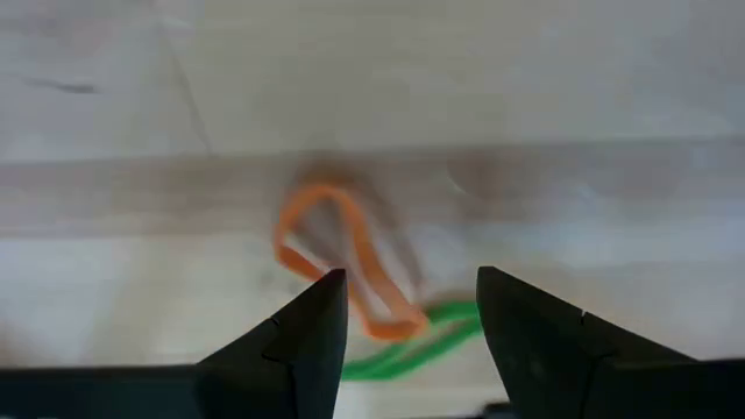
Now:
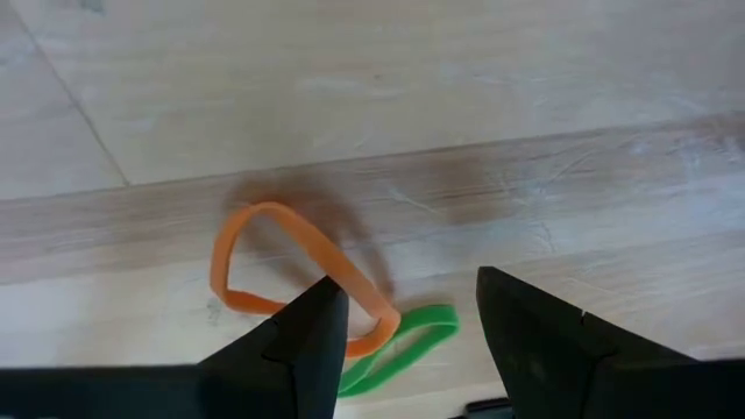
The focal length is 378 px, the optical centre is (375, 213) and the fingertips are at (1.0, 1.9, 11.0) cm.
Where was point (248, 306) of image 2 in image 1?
[304, 272]
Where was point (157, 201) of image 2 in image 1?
[234, 172]
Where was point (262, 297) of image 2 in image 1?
[315, 266]
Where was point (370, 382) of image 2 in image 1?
[401, 367]
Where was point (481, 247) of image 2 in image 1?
[514, 245]
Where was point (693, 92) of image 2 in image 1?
out of view
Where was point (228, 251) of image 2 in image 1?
[287, 226]
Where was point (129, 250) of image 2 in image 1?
[201, 216]
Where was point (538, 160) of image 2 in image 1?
[589, 163]
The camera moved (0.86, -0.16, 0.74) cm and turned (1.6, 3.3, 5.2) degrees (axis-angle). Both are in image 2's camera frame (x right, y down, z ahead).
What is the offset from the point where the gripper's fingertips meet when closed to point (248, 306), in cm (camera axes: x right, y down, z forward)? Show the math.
Match in image 1: (304, 272)
Lens distortion: small
Corrected for the turn = (304, 272) rotated by (-1.6, -3.3, -5.2) degrees = (287, 291)
Disparity in x = 287 - 248 = 39 px
Pixels from centre = 287 - 375 = -88 px
Depth = (focal length * move right - pixels from centre * move ahead) / disparity = (378 * 0.86 - (-88) * 0.74) / 39 = (325.08 - (-65.12)) / 39 = 390.2 / 39 = 10.0 cm
Right of the camera = (x - centre x) * depth / focal length = (248 - 375) * 10.0 / 378 = -3.4 cm
Down from the camera = (y - centre y) * depth / focal length = (306 - 213) * 10.0 / 378 = 2.5 cm
From the fingertips = (right, down, depth) - fingertips = (-3.4, 2.5, 10.0) - (1.0, 1.9, 11.0) = (-4.4, 0.6, -1.0) cm
Would the fingertips close on that exact spot? maybe
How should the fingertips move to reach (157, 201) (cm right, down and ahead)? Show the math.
Match in image 1: (234, 172)
Lens distortion: small
Corrected for the turn = (234, 172) rotated by (-1.6, -3.3, -5.2) degrees = (206, 196)
Disparity in x = 206 - 157 = 49 px
Pixels from centre = 206 - 375 = -169 px
Depth = (focal length * move right - pixels from centre * move ahead) / disparity = (378 * 0.86 - (-169) * 0.74) / 49 = (325.08 - (-125.06)) / 49 = 450.14 / 49 = 9.2 cm
Right of the camera = (x - centre x) * depth / focal length = (157 - 375) * 9.2 / 378 = -5.3 cm
Down from the camera = (y - centre y) * depth / focal length = (201 - 213) * 9.2 / 378 = -0.3 cm
From the fingertips = (right, down, depth) - fingertips = (-5.3, -0.3, 9.2) - (1.0, 1.9, 11.0) = (-6.3, -2.2, -1.8) cm
Would the fingertips close on that exact spot? no
